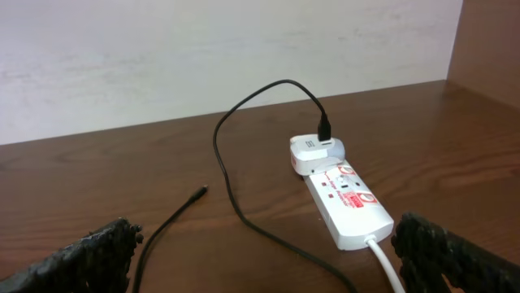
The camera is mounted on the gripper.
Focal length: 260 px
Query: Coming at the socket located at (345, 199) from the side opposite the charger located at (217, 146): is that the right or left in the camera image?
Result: right
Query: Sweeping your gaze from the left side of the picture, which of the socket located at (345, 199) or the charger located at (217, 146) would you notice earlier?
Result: the charger
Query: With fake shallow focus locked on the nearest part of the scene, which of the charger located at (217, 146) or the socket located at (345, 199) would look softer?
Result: the charger
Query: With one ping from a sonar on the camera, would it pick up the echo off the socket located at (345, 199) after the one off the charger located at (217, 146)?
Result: no
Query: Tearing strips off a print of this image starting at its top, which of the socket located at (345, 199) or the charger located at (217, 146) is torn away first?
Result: the charger
